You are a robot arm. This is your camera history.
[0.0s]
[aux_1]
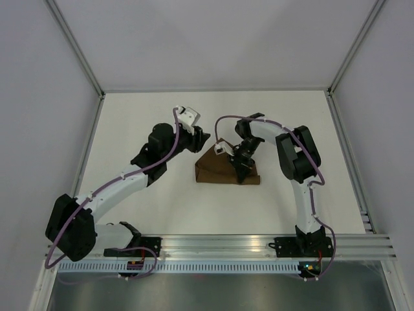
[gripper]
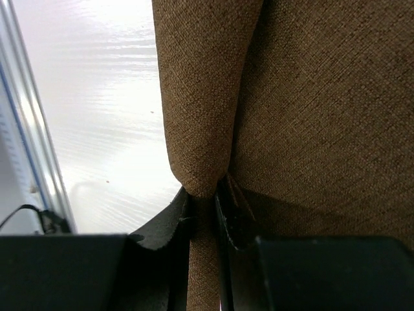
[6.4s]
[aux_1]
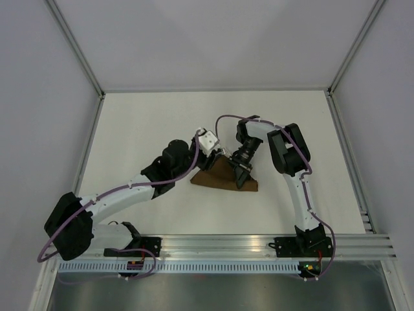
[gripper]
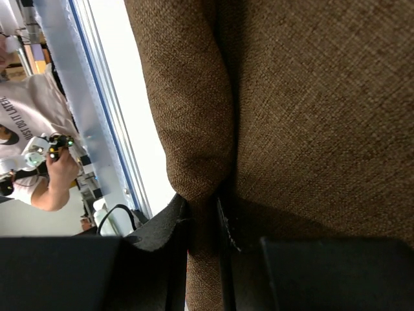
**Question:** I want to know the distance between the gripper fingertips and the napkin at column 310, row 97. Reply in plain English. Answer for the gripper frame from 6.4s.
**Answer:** The separation between the fingertips and the napkin at column 310, row 97 measures 8.8 centimetres.

